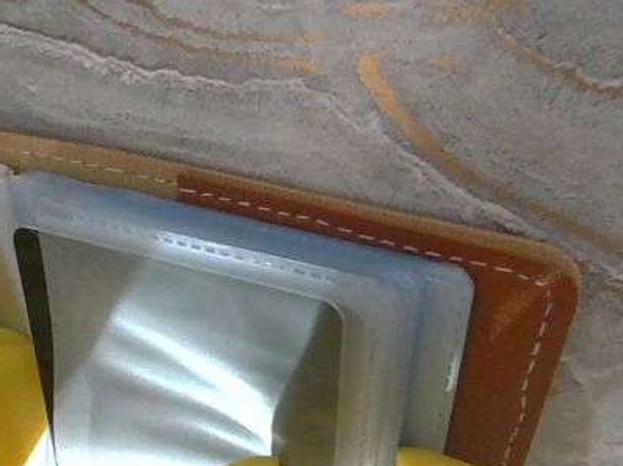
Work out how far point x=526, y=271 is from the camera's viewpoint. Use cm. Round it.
8 centimeters.

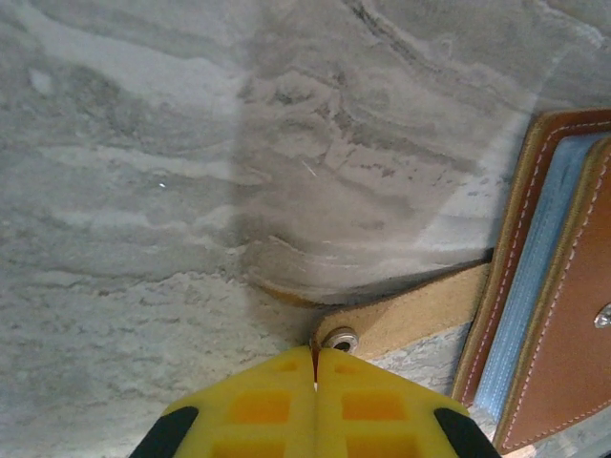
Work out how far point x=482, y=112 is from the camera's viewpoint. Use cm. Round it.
8 centimeters.

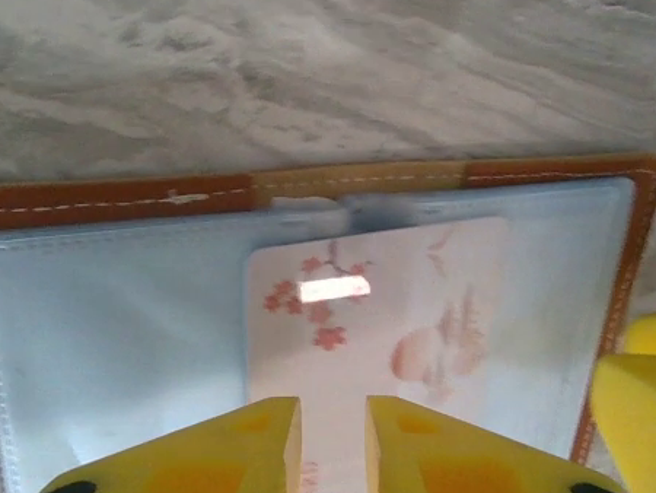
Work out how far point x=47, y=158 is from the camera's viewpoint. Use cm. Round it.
9 centimeters.

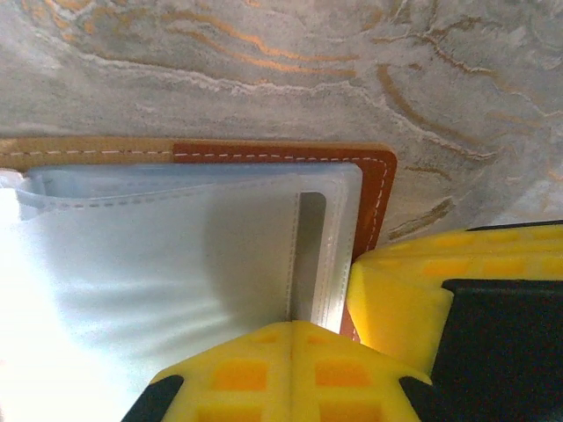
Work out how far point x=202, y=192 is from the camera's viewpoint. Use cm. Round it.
8 centimeters.

